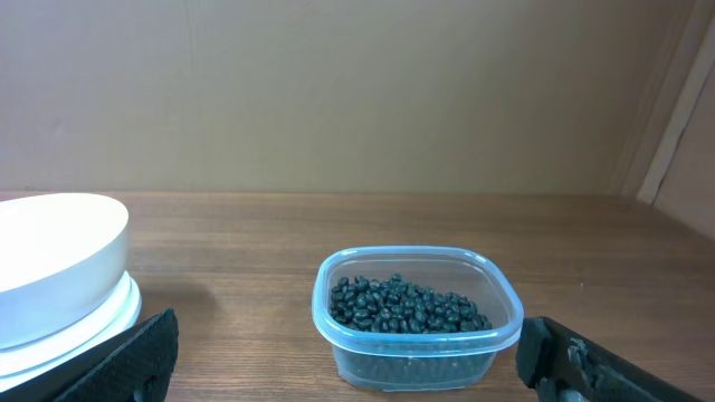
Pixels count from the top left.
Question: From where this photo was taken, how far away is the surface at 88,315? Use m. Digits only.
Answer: 0.289

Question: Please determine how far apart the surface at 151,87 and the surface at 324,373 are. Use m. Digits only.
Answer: 0.502

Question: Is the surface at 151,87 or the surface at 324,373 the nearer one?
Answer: surface at 324,373

